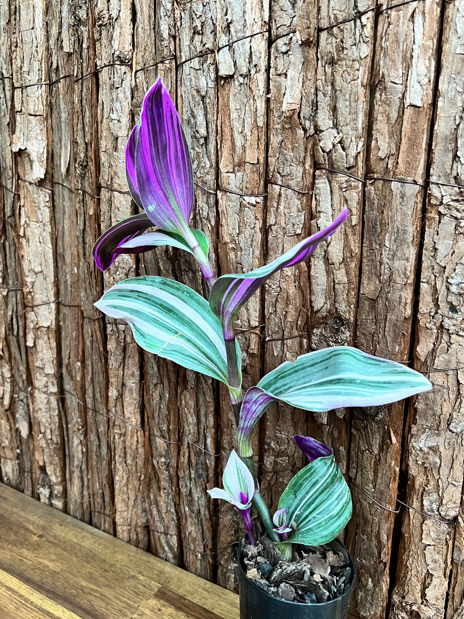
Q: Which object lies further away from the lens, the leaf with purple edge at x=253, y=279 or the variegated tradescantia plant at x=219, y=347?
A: The variegated tradescantia plant.
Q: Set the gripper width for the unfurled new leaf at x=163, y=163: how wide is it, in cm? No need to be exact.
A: 3 centimetres.
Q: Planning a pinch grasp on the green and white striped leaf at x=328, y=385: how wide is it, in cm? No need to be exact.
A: 3 centimetres.
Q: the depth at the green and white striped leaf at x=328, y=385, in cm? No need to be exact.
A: 34 centimetres.
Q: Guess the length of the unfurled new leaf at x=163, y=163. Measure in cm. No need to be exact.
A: 8 centimetres.
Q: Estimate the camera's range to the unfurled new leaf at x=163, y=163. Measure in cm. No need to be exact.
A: 35 centimetres.
